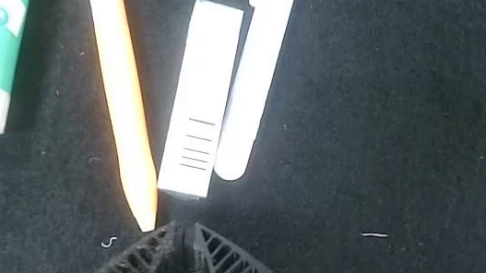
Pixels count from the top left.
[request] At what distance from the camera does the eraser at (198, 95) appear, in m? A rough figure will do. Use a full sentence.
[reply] The distance from the camera to the eraser at (198, 95) is 0.13 meters.
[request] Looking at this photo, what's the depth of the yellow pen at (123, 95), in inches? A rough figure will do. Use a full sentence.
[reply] Along the camera's viewing axis, the yellow pen at (123, 95) is 5 inches out.
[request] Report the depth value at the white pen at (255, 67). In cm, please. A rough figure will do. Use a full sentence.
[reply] Looking through the camera, the white pen at (255, 67) is about 14 centimeters away.
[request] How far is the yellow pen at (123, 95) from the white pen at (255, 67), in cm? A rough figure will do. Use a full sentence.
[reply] distance from the yellow pen at (123, 95) to the white pen at (255, 67) is roughly 4 centimeters
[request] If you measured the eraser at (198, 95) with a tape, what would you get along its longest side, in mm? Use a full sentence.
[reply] The length of the eraser at (198, 95) is about 60 millimeters.
